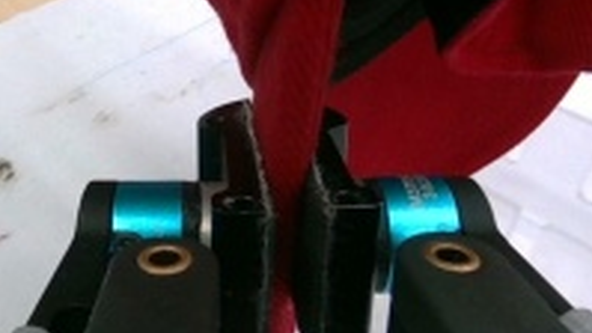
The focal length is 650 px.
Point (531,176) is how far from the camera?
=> Point (531,176) sits about 0.339 meters away.
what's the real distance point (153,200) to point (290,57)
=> roughly 0.026 meters
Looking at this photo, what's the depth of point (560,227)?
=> Point (560,227) sits about 0.331 meters away.
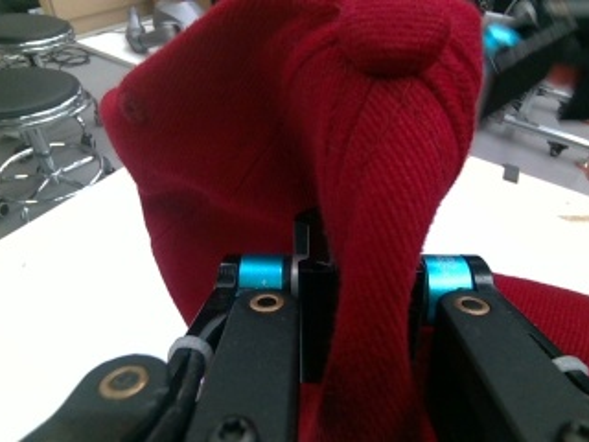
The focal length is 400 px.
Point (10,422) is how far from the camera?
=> Point (10,422) sits about 0.284 meters away.
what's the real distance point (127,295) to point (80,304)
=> roughly 0.040 meters
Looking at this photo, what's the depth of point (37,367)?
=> Point (37,367) sits about 0.314 meters away.
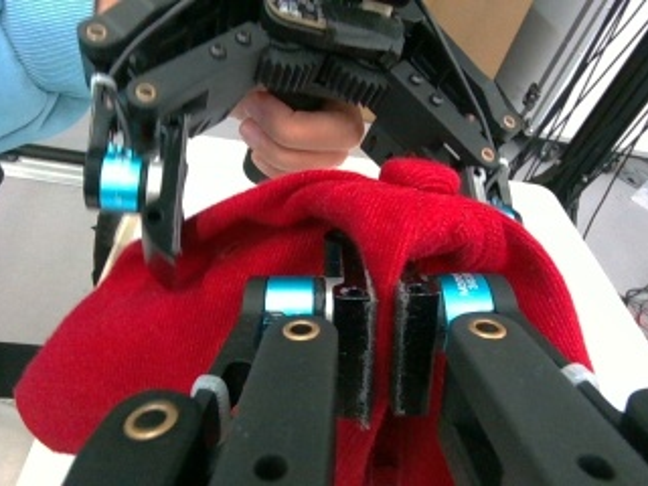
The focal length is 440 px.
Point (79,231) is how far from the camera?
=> Point (79,231) sits about 1.305 meters away.
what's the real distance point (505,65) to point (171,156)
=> roughly 2.408 meters
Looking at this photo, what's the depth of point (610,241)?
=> Point (610,241) sits about 1.795 meters away.
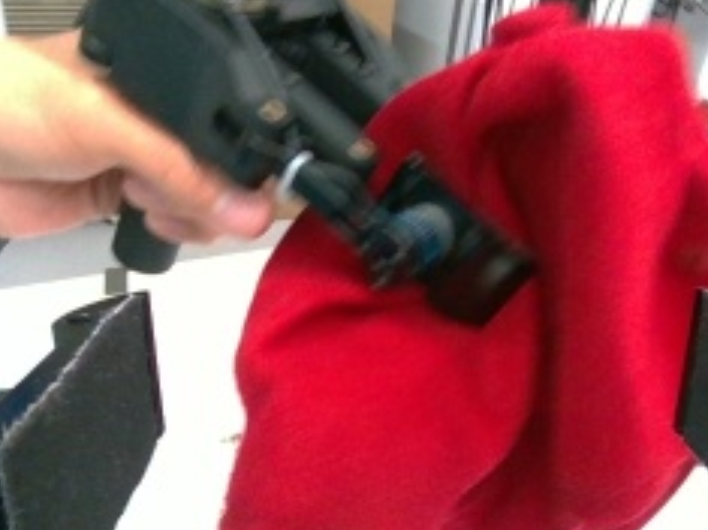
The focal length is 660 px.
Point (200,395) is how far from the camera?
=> Point (200,395) sits about 0.455 meters away.
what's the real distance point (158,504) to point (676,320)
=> roughly 0.321 meters
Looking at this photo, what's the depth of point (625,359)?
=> Point (625,359) sits about 0.128 meters away.
